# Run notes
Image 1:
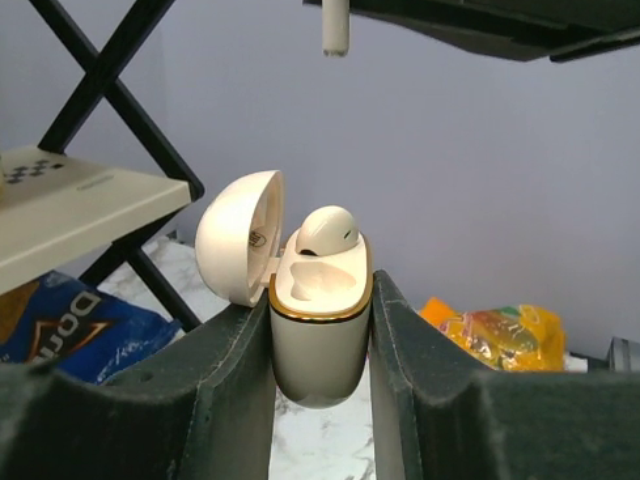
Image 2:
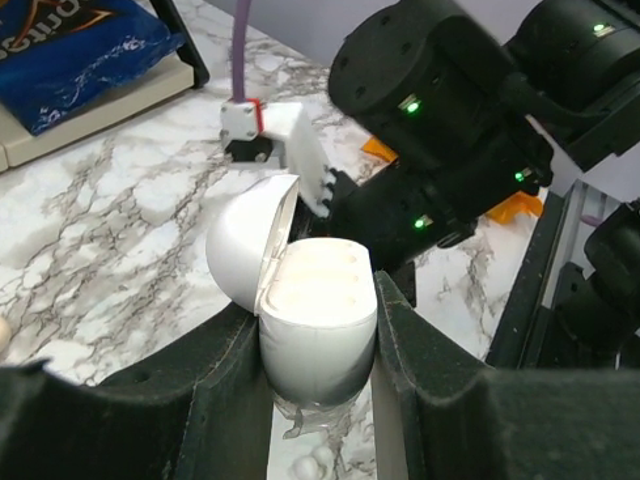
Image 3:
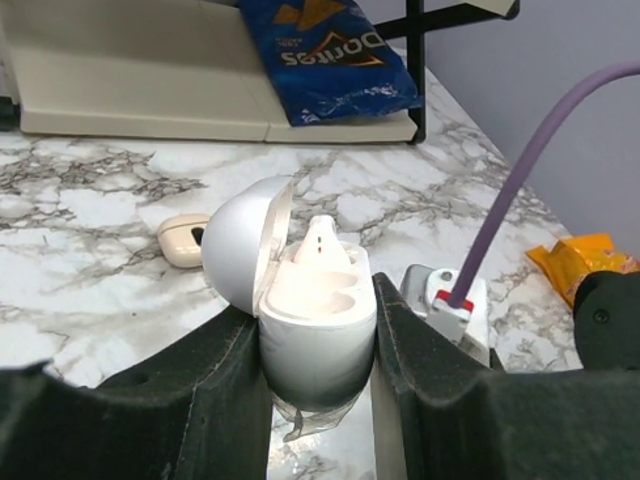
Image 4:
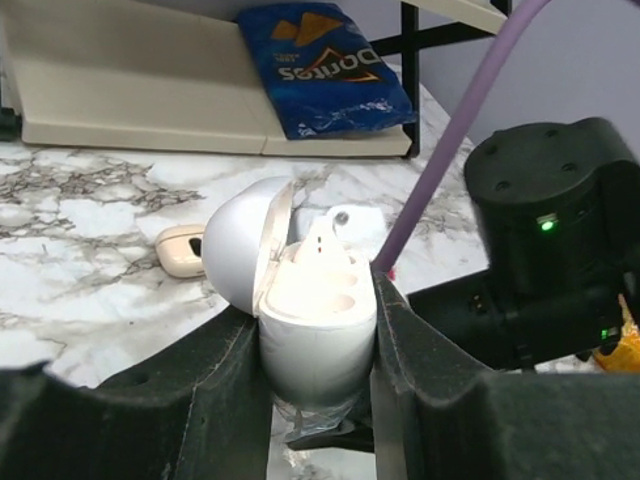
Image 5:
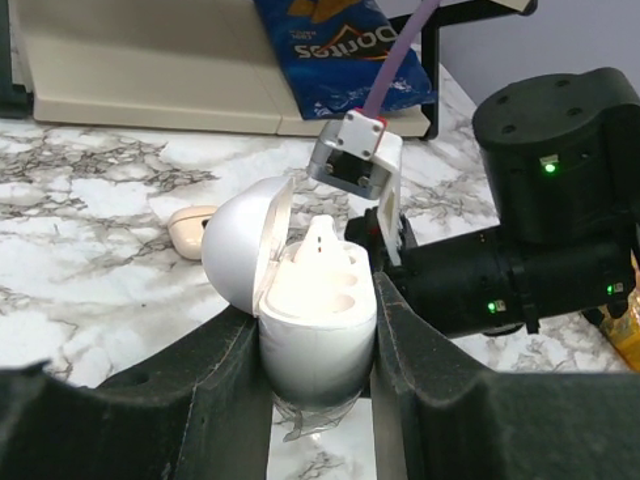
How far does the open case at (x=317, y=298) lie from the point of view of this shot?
105 millimeters
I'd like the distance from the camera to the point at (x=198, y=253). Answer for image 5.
404 millimeters
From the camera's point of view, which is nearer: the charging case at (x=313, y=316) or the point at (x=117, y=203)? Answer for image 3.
the charging case at (x=313, y=316)
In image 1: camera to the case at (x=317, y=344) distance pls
107 millimeters
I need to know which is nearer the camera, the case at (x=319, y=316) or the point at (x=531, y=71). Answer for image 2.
the case at (x=319, y=316)
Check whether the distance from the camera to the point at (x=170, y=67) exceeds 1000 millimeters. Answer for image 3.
no
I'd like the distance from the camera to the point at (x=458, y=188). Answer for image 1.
696 millimeters
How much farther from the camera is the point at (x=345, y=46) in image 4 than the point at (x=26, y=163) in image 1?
87 millimeters
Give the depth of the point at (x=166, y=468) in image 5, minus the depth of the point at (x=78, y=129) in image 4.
-386 millimeters
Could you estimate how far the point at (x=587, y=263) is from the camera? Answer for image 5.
241 millimeters
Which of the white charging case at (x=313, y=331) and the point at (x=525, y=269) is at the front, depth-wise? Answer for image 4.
the white charging case at (x=313, y=331)
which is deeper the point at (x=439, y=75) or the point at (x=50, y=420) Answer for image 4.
the point at (x=439, y=75)
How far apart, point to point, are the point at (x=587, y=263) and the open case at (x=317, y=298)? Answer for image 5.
189 millimeters
